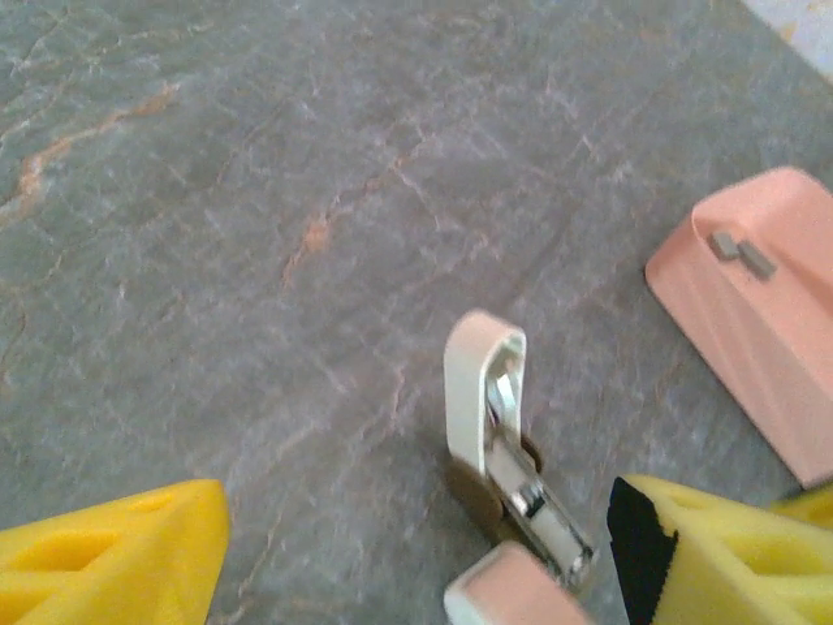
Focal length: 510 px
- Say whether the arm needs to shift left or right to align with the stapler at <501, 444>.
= right
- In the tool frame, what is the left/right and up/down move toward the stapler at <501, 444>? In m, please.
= 0.031 right, 0.051 down
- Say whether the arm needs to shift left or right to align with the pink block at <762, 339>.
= right
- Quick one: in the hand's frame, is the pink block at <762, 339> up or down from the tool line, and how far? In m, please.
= 0.039 down
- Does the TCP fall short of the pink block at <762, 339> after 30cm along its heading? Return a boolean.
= false
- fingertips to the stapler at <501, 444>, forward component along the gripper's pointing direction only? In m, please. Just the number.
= 0.077
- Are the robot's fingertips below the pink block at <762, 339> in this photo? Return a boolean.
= true
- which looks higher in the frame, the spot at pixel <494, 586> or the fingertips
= the fingertips
